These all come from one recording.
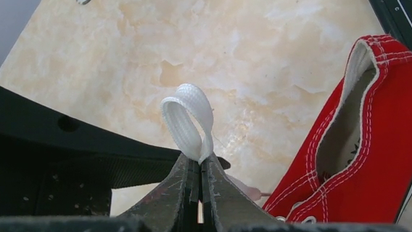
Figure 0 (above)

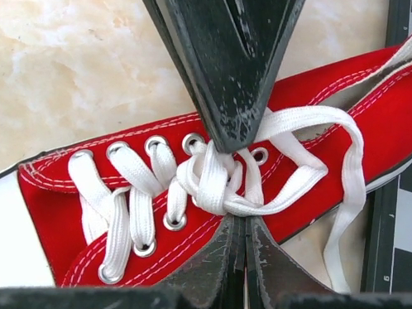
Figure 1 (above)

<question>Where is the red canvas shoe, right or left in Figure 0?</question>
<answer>right</answer>
